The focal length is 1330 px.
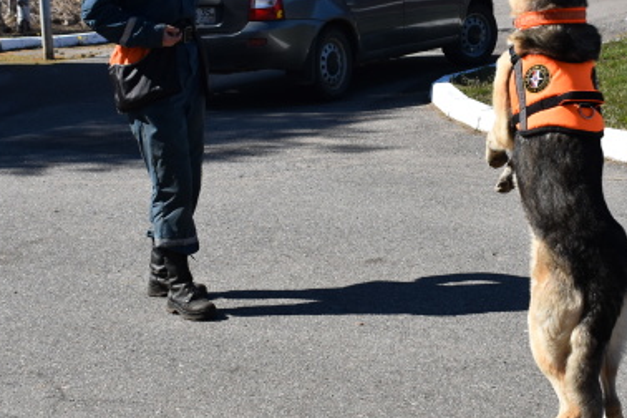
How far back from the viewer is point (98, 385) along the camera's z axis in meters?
5.16

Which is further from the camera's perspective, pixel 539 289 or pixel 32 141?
pixel 32 141

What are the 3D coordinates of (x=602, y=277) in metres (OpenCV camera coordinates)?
(0.91, 0.22, 4.14)

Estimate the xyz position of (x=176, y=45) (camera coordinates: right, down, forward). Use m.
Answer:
(-0.61, -0.73, 5.98)

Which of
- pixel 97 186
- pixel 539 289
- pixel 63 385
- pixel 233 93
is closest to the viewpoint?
pixel 539 289

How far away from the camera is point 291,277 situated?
656 centimetres

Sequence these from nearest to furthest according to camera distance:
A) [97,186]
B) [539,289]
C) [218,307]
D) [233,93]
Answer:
[539,289], [218,307], [97,186], [233,93]

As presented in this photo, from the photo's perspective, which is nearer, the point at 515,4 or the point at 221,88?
the point at 515,4

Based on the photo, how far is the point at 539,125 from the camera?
4312 millimetres

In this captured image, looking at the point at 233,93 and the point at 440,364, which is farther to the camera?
the point at 233,93

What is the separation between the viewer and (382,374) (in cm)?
513

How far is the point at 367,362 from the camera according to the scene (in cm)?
528

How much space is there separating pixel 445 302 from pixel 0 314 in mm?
1998

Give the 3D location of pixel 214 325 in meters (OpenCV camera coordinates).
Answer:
(-0.43, 0.51, 5.89)

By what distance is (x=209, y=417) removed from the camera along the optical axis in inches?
188

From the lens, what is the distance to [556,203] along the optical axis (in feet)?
13.9

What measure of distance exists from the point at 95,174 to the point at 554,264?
556 cm

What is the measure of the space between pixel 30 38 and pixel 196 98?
43.9 ft

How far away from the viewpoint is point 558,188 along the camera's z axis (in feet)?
13.9

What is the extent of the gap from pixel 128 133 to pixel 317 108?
187 cm

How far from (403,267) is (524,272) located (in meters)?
0.62

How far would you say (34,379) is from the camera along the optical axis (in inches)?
207

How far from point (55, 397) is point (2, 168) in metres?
4.87
